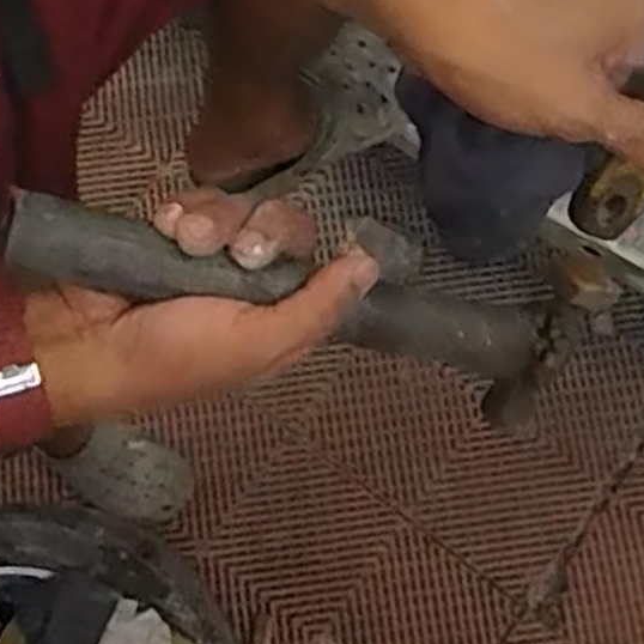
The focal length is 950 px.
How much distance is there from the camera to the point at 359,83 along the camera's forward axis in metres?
0.929

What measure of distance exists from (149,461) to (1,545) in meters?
0.227

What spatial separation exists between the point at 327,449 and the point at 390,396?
120 mm

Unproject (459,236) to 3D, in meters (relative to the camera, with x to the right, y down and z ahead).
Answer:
(0.068, -0.042, 0.469)

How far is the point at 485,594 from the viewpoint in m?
1.303

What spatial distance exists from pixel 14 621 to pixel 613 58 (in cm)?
101.5

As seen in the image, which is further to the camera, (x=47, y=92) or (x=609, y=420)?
(x=609, y=420)

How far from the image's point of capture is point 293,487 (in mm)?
1345

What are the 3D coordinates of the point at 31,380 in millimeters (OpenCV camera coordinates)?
(-111, 22, 365)

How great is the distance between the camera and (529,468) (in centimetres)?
134.9

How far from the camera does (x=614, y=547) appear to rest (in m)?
1.321

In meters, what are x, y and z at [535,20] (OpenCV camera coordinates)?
(0.080, -0.113, 0.354)

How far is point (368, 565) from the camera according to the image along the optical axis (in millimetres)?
1325

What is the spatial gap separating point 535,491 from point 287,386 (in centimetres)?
38.6

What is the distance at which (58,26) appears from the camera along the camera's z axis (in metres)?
0.519

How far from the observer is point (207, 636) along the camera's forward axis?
3.667 feet

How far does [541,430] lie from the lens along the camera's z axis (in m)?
1.360

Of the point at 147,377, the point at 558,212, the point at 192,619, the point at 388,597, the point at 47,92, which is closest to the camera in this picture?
the point at 147,377

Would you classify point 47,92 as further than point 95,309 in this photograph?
Yes

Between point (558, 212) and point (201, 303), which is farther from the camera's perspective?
point (558, 212)

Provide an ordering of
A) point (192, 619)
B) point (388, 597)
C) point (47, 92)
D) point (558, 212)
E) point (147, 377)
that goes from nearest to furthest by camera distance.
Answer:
1. point (147, 377)
2. point (47, 92)
3. point (558, 212)
4. point (192, 619)
5. point (388, 597)

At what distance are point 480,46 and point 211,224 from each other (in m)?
0.124

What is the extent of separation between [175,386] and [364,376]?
39.76 inches
